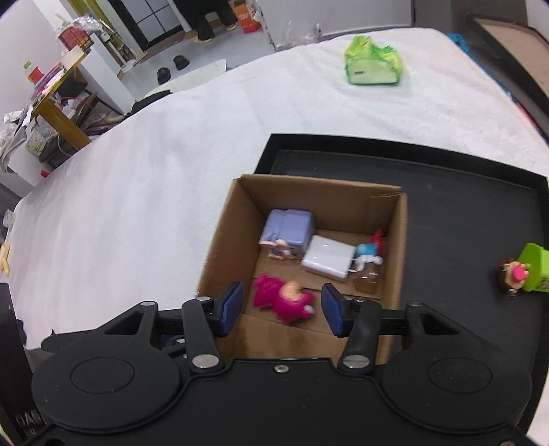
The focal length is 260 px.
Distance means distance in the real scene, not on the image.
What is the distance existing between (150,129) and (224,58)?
1.401 m

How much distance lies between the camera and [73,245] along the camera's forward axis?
0.453 m

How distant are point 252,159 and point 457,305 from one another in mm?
354

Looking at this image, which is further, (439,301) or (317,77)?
(317,77)

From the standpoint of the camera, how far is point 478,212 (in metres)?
0.254

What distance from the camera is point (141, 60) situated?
222.6 centimetres

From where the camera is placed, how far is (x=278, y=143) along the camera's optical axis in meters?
0.361

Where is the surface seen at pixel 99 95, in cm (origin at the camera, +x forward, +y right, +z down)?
(121.9, -121.5, -87.9)

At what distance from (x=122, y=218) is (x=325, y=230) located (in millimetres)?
388

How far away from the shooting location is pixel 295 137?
33.9 cm

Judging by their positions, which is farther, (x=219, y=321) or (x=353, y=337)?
(x=219, y=321)

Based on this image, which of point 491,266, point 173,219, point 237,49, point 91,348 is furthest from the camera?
point 237,49

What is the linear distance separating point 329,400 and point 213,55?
2158mm

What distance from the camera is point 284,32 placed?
1.153m

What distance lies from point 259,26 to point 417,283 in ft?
7.131

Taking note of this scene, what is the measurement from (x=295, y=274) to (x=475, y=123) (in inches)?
15.18

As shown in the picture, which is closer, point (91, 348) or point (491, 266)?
point (91, 348)

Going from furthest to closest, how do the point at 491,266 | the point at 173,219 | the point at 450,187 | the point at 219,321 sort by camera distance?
1. the point at 173,219
2. the point at 450,187
3. the point at 491,266
4. the point at 219,321

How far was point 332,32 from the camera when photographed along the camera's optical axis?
121.8 cm

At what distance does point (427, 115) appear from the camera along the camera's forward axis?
0.342 m

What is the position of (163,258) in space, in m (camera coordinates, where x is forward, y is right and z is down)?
(0.356, -0.179, 0.049)

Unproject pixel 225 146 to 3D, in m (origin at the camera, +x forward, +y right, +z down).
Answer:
(0.425, -0.098, -0.140)

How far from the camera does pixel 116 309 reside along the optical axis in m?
0.343
